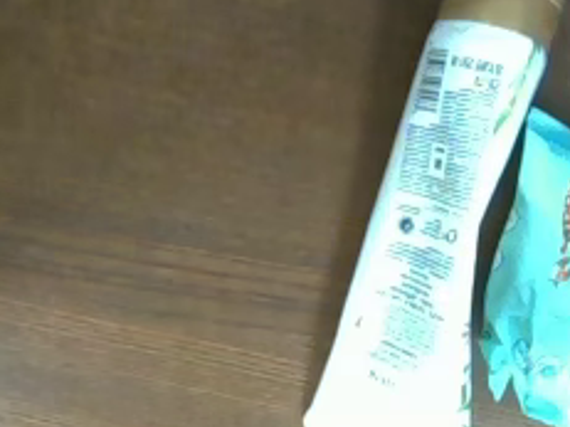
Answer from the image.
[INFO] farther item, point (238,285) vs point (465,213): Point (238,285)
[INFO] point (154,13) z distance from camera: 35.0 centimeters
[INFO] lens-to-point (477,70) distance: 30.7 centimeters
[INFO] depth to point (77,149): 35.4 centimeters
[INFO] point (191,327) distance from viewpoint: 36.0 centimeters
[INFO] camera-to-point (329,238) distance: 35.8 centimeters
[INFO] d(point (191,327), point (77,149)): 9.3 centimeters
